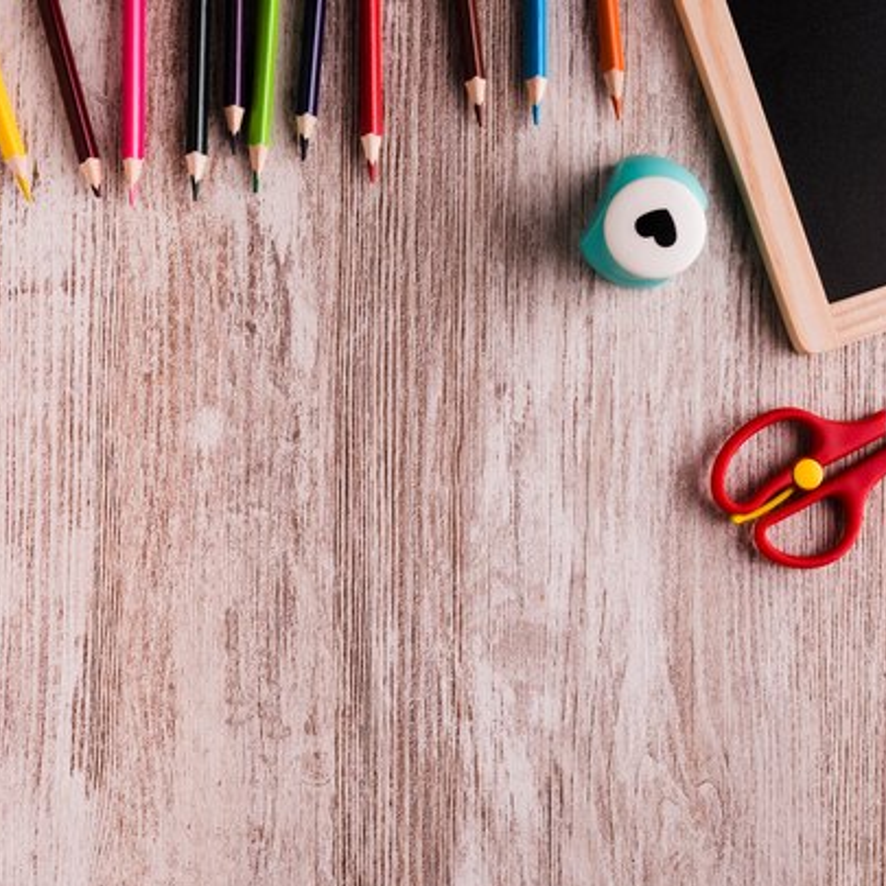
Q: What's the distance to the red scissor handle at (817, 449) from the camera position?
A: Seen from the camera, the red scissor handle at (817, 449) lies at a depth of 0.589 m.
